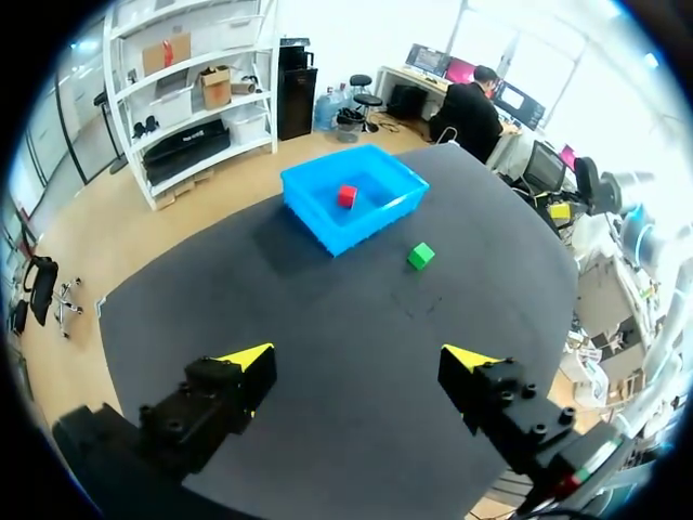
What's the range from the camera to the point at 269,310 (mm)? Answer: About 298 mm
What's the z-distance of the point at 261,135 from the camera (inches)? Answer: About 59.2 in
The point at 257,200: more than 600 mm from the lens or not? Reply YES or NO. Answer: YES
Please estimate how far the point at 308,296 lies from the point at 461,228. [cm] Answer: About 36.0 cm
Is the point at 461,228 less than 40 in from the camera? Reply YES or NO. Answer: YES
